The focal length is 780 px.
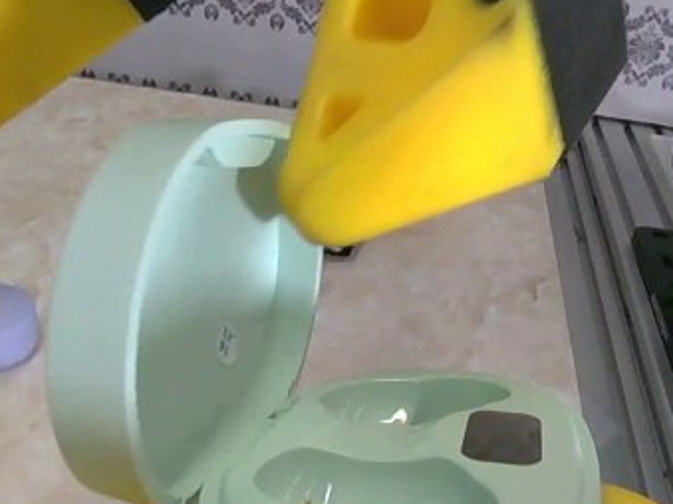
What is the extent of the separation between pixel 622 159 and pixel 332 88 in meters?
0.59

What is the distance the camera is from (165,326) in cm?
8.4

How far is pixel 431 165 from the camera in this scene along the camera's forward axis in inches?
3.92

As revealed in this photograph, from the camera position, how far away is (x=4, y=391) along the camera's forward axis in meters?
0.36

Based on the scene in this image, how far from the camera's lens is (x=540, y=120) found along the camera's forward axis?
0.332ft

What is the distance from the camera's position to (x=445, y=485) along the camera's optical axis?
0.252ft

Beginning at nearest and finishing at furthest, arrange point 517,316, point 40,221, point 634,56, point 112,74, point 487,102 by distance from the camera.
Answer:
point 487,102 → point 517,316 → point 40,221 → point 634,56 → point 112,74

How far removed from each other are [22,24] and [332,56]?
0.298ft

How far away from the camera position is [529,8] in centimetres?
8.9

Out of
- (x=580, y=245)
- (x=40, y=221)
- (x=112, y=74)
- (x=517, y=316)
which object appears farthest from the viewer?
(x=112, y=74)

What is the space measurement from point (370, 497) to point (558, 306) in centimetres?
39.0

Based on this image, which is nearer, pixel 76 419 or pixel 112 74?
pixel 76 419

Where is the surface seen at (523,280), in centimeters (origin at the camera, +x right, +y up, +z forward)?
(11.3, -1.7, 46.6)

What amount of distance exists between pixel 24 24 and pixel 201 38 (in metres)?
0.59

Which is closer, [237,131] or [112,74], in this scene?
[237,131]

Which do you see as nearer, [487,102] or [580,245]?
[487,102]

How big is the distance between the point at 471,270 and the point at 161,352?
1.319ft

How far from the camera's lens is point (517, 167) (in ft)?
0.35

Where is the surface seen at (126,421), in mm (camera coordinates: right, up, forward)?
(-18, -15, 70)

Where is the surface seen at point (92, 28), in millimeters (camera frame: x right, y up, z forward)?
(-53, 49, 175)

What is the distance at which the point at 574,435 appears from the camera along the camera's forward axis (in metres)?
0.08

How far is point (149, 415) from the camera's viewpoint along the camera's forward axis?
0.08 metres

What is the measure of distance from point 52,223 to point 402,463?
0.43m
